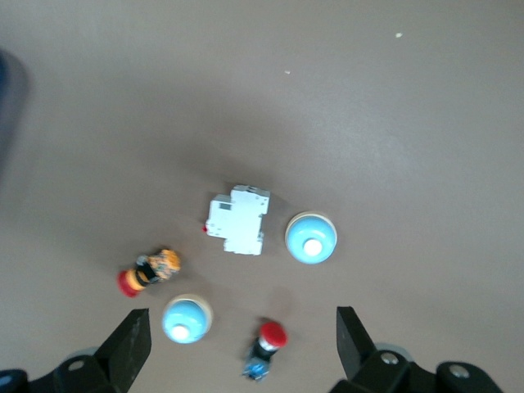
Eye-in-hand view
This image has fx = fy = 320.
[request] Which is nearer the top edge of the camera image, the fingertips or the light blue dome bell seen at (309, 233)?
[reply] The light blue dome bell seen at (309, 233)
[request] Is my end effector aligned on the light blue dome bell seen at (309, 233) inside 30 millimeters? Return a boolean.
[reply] False
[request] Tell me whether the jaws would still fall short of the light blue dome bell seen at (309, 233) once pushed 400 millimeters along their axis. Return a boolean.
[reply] False
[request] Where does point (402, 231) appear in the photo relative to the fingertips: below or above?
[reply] Above
